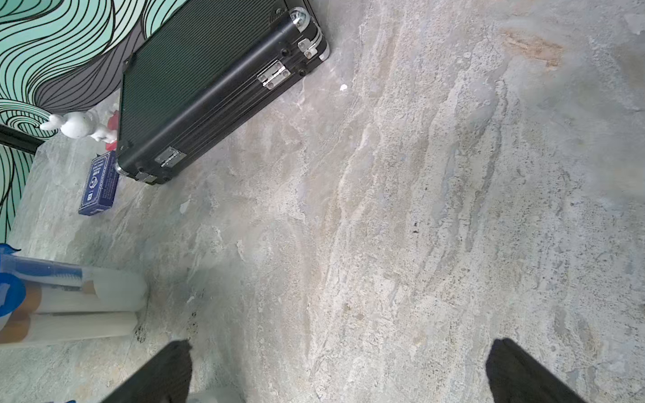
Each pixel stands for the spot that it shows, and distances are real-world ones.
The straight-line distance between the spot at pixel <506, 133> and the spot at pixel <175, 7> is 54.3 centimetres.
From the viewpoint, the spot at pixel <86, 110> is farther than the spot at pixel <539, 147> by approximately 45.5 centimetres.
From the camera's viewpoint, the closer of the spot at pixel <106, 279> and the spot at pixel <543, 260> is the spot at pixel <543, 260>.
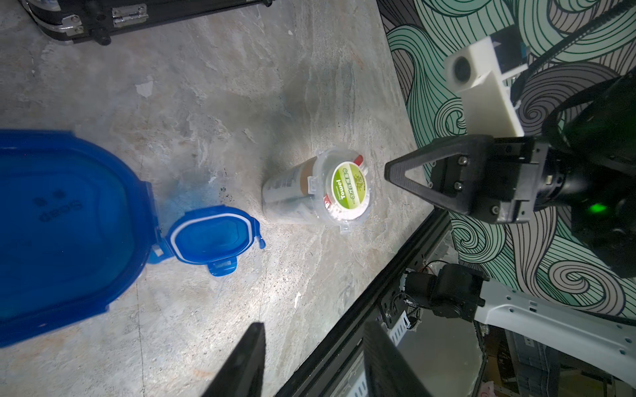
The straight-line distance between the spot at pixel <159, 310> and the spot at pixel <329, 47> is 47.1 centimetres.
From the viewpoint, the spot at pixel <358, 379> is farther than the spot at pixel <264, 84> by approximately 6.6 centimetres.
From the camera's viewpoint, the closer of the spot at pixel <329, 47> and the spot at pixel <509, 106> is the spot at pixel <509, 106>.
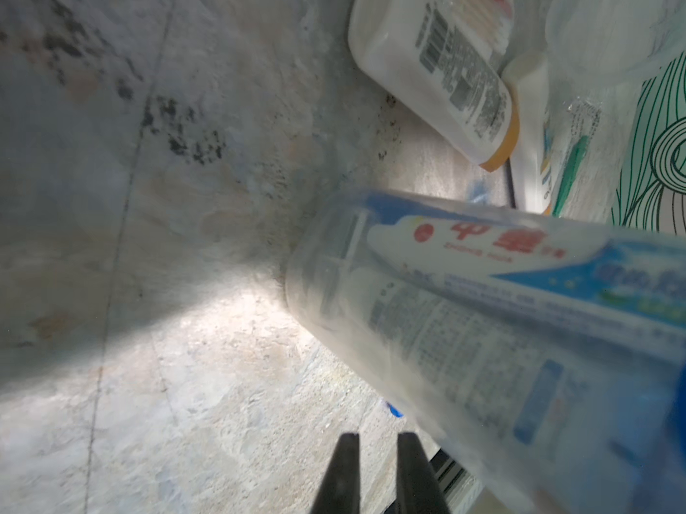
The straight-line distance between the spot at pixel <413, 159> and the spot at pixel <173, 217> is 11.1 centimetres.
From the camera's viewpoint, the closer of the spot at pixel <347, 76> and the spot at pixel <494, 108> is the spot at pixel <347, 76>.
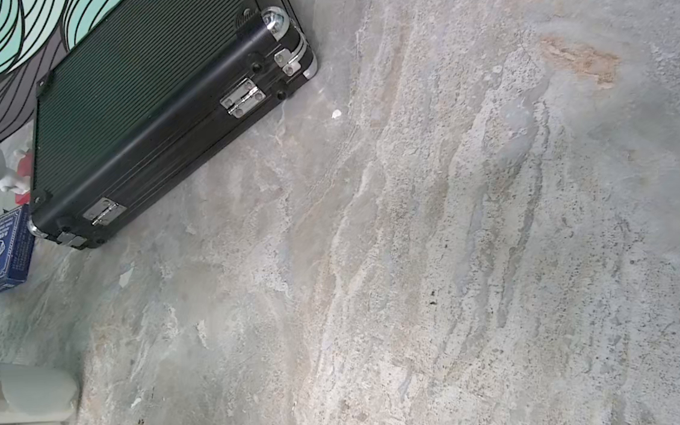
The straight-line distance between the spot at pixel <112, 176> and the spot at pixel <370, 58> is 24.8 centimetres.
From the camera's viewpoint, the closer of the spot at pixel <179, 121> and the spot at pixel <44, 259> is the spot at pixel <179, 121>.
